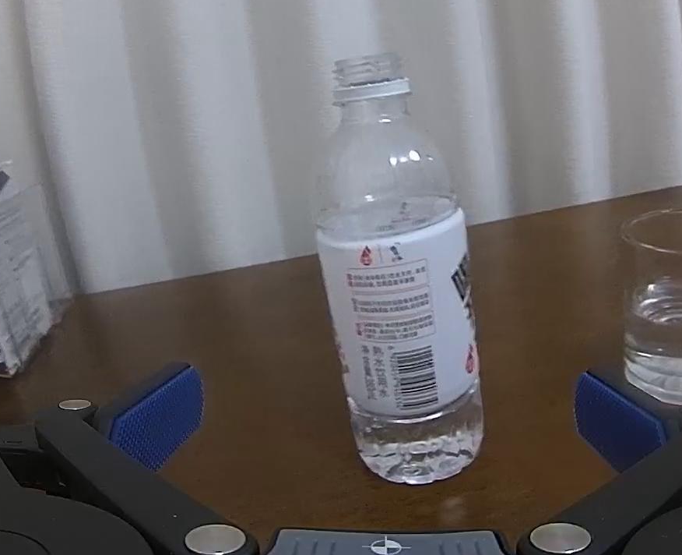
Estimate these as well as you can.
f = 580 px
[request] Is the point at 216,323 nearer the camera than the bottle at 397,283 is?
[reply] no
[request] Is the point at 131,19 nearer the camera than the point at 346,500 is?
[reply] no
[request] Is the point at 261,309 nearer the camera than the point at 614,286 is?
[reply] no
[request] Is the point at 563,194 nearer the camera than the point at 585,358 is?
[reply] no
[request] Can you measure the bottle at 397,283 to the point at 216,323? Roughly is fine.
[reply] 0.28 metres
